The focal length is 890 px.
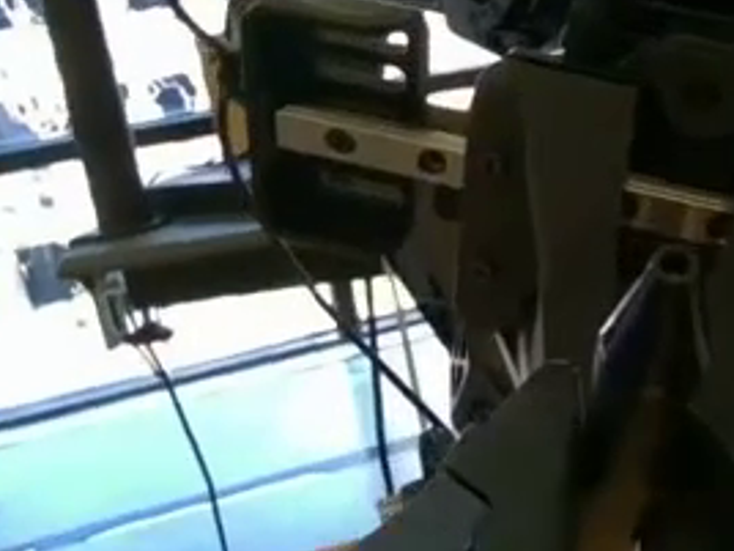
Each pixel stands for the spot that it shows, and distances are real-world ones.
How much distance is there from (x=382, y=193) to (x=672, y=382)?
126mm

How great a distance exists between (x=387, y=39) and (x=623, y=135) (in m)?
0.056

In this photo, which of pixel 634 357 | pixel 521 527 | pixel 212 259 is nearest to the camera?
pixel 521 527

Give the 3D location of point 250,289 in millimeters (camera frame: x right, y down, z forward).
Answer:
(-97, 11, 817)

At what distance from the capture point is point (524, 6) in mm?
275

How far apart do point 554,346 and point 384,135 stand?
0.203 feet

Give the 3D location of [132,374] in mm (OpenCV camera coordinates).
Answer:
(-697, 300, 2924)

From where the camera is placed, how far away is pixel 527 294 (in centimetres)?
16.6

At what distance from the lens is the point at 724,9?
6.44 inches

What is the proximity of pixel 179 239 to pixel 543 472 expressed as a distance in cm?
74.9

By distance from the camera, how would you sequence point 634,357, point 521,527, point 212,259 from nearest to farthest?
point 521,527 < point 634,357 < point 212,259

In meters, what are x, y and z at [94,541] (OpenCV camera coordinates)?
(-0.634, 0.636, 2.308)

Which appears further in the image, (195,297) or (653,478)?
(195,297)

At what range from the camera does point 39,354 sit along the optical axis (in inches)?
112.18

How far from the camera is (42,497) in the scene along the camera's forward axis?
254.2 cm

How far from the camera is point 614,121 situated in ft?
0.505

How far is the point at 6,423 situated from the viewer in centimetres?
287.2

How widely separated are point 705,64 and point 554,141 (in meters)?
0.033

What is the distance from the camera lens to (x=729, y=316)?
5.51 inches

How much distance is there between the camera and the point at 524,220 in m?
0.164

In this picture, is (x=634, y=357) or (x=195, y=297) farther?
(x=195, y=297)

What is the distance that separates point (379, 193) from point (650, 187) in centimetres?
6.9
